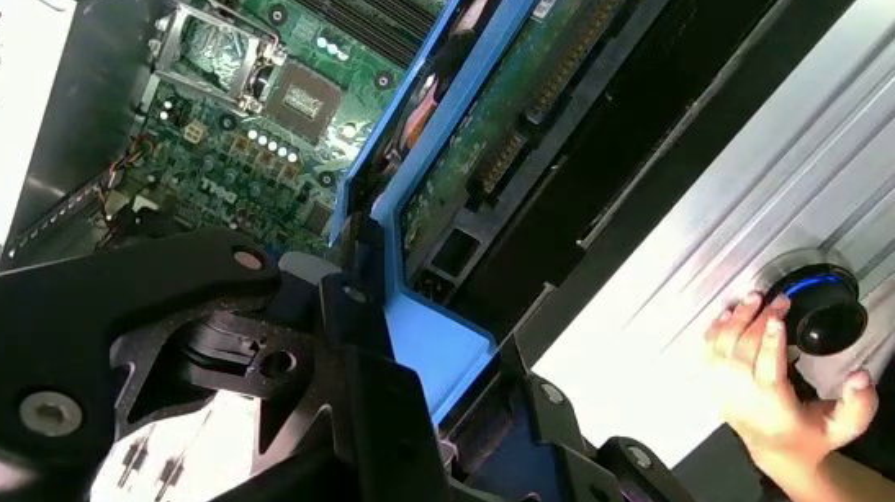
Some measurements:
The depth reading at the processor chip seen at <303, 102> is 41 cm.
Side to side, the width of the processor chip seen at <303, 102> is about 4 cm.
